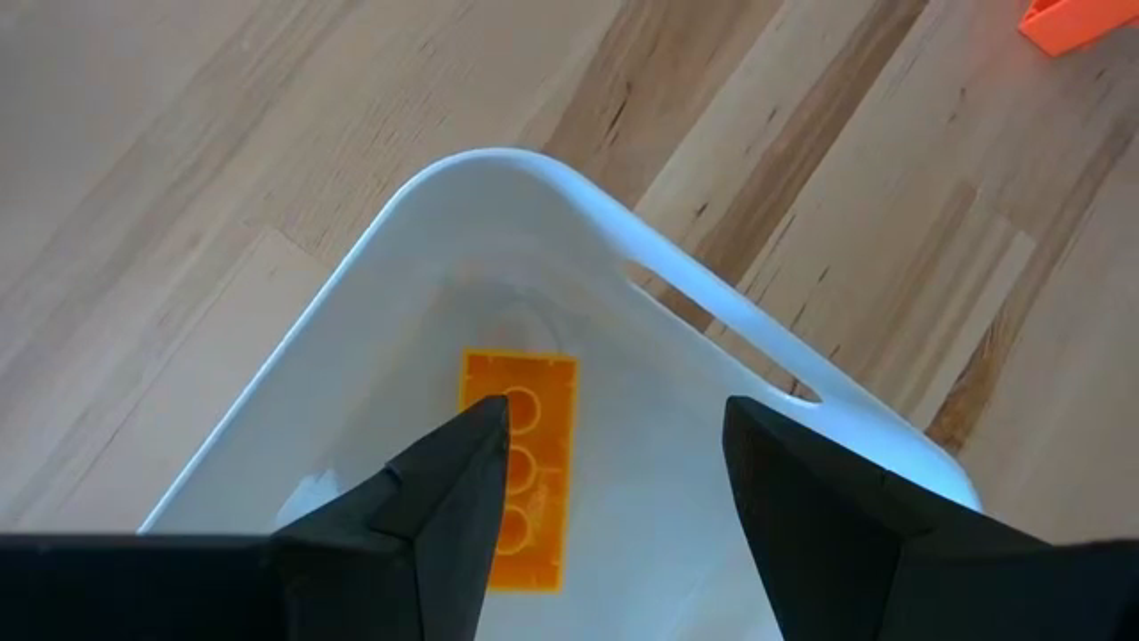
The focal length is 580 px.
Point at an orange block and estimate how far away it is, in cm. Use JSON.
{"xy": [531, 376], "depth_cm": 15.4}
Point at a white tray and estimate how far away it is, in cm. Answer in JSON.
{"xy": [484, 264], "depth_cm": 18.6}
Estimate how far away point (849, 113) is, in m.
0.207
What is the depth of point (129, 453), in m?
0.168
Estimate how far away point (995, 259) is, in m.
0.215
